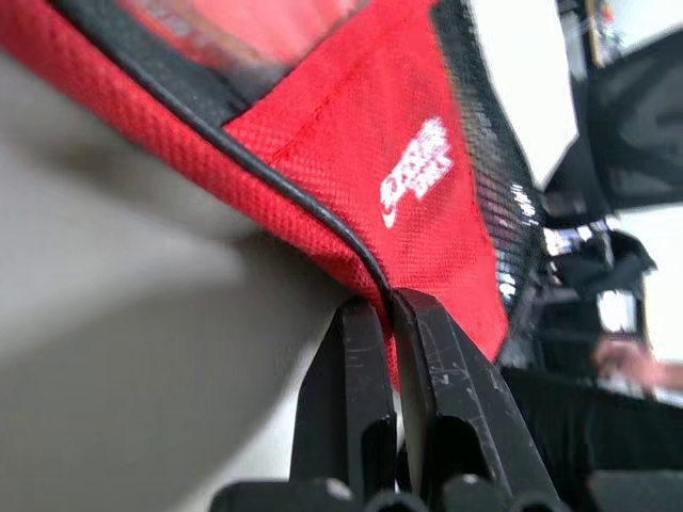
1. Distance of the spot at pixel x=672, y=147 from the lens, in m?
Roughly 0.946 m.
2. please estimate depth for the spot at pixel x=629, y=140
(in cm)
Roughly 97.6 cm.
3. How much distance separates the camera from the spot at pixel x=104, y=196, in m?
0.069 m, roughly.
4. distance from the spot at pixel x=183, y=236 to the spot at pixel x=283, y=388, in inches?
approx 1.6 in
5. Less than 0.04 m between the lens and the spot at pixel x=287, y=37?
No.
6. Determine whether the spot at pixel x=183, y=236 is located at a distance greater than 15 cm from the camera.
No.
